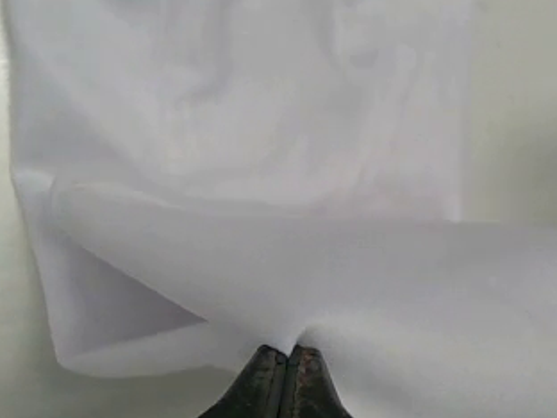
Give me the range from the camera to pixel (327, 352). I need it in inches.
Approximately 6.5 in
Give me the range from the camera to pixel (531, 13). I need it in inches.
Approximately 16.1 in
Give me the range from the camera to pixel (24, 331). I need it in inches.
Approximately 11.6 in
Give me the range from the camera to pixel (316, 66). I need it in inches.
Approximately 13.9 in
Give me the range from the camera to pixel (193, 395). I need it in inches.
Approximately 12.8 in
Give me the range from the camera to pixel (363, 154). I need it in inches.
Approximately 14.3 in
